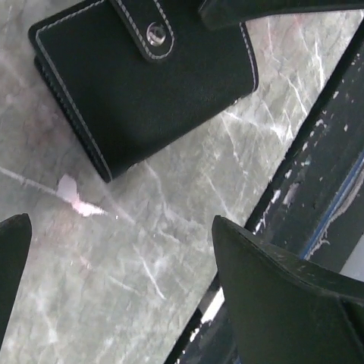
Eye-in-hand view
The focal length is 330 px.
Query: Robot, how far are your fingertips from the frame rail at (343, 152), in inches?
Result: 7.9
